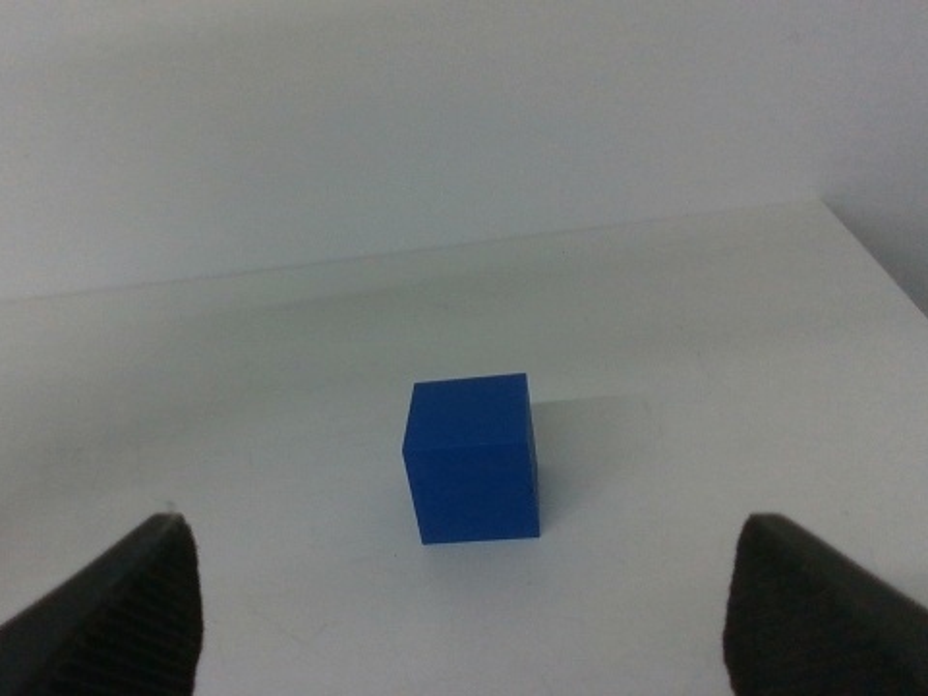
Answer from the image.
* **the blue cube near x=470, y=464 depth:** 33.9 cm
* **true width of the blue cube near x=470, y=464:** 4.9 cm
